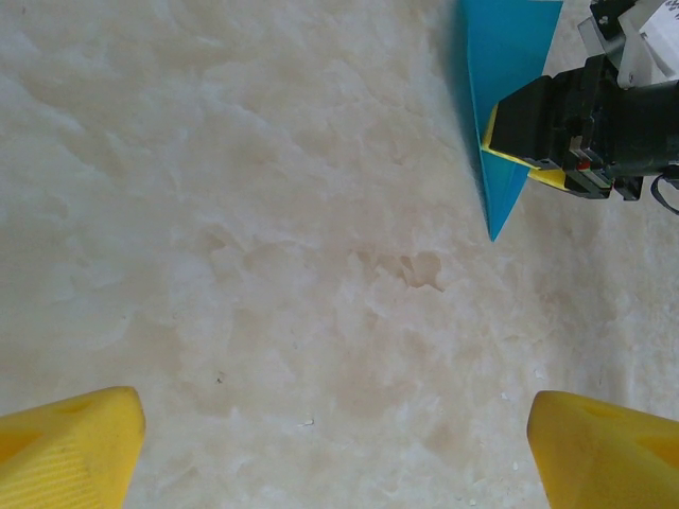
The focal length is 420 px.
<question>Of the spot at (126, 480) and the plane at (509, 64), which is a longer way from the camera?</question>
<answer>the plane at (509, 64)</answer>
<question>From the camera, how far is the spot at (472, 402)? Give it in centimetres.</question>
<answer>~30.4 cm</answer>
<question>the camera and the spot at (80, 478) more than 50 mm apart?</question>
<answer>yes</answer>
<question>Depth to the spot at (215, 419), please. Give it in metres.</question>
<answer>~0.199 m</answer>
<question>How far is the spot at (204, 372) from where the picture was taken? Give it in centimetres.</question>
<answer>~19.9 cm</answer>
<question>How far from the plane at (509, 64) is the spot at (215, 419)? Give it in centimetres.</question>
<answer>~34.0 cm</answer>
